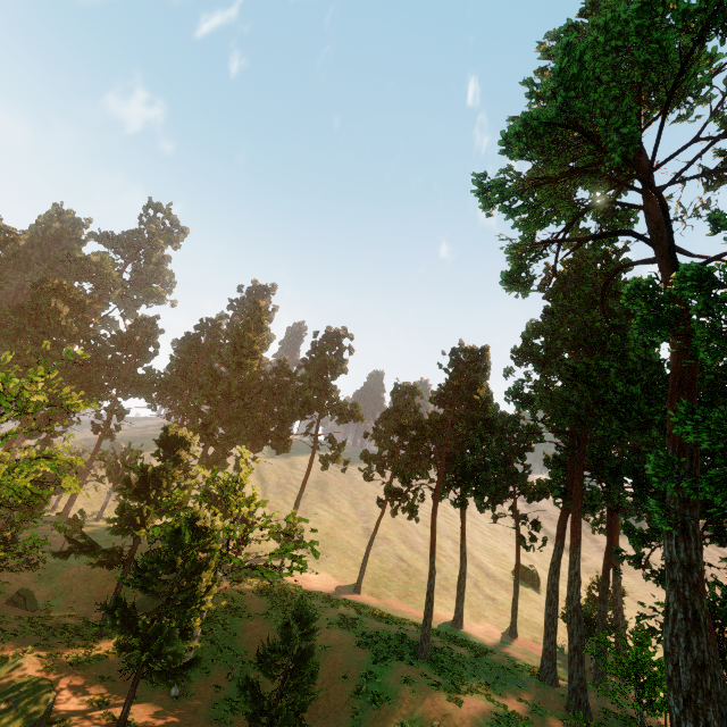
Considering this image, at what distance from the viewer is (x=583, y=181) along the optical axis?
2288cm

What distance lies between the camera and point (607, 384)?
26625 mm

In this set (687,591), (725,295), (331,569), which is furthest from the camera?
(331,569)

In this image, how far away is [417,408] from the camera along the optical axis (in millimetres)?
43406

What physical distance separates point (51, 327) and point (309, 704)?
5313cm

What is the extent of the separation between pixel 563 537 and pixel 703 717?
18219 millimetres

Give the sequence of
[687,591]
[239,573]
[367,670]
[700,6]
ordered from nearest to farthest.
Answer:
1. [687,591]
2. [700,6]
3. [367,670]
4. [239,573]

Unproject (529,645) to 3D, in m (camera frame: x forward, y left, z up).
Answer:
(35.66, -16.32, -27.69)

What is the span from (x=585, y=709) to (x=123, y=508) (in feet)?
109

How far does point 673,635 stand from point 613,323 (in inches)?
736

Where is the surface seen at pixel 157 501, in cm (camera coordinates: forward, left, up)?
(2570, 1458, -976)

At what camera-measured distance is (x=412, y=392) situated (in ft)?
148

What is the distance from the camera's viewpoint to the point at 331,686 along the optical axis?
20156 mm

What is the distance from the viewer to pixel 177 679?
1483cm

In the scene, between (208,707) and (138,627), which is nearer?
(138,627)

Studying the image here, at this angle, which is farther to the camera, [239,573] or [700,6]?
[239,573]

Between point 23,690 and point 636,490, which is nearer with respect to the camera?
point 23,690

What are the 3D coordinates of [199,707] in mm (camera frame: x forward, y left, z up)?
(18141, 8192, -17149)

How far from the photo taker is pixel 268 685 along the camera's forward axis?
20531 millimetres

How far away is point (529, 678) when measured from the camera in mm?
25344

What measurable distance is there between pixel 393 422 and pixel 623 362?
2351cm

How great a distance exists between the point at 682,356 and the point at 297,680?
21.8 meters

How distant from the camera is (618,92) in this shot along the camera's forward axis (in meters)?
20.0
